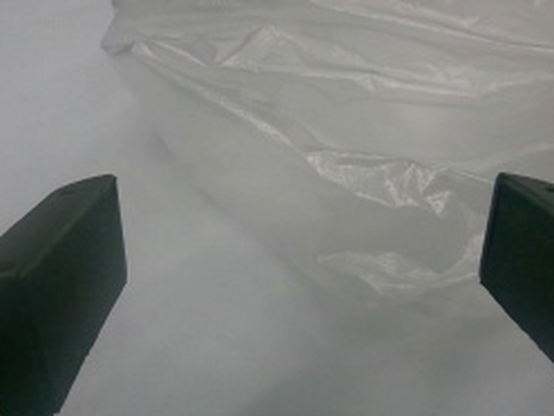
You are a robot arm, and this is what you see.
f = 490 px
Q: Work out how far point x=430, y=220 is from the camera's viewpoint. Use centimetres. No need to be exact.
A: It's 11 cm away.
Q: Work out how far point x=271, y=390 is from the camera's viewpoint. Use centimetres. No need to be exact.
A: It's 13 cm away.
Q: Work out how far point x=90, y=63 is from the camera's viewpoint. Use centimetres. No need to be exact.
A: It's 25 cm away.
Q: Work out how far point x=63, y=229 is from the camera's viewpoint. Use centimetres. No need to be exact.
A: It's 8 cm away.
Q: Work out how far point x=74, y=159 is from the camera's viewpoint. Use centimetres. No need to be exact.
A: It's 20 cm away.
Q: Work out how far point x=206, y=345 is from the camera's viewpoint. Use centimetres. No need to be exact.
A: It's 14 cm away.
